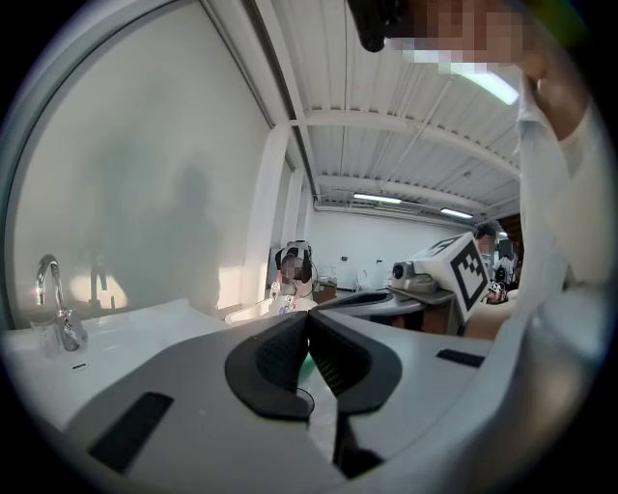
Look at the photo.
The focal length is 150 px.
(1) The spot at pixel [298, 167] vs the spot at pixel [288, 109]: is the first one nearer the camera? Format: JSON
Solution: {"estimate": false}
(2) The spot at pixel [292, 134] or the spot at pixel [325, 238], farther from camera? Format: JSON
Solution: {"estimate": "spot at pixel [325, 238]"}
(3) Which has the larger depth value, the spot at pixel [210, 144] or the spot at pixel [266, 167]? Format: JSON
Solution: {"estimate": "spot at pixel [266, 167]"}
